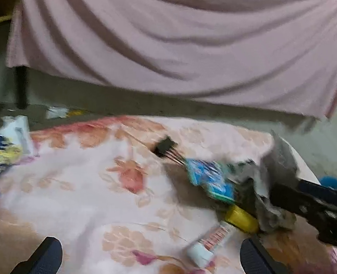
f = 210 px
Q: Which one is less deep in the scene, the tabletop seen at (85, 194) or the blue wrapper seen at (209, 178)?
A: the tabletop
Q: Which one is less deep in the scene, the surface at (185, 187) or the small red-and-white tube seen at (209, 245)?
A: the small red-and-white tube seen at (209, 245)
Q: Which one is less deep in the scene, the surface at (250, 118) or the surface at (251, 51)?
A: the surface at (251, 51)
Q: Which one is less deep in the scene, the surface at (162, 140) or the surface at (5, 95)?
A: the surface at (162, 140)
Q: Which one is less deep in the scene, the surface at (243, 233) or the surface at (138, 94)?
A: the surface at (243, 233)
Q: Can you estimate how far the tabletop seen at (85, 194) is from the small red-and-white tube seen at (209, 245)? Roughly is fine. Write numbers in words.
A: one hundred millimetres
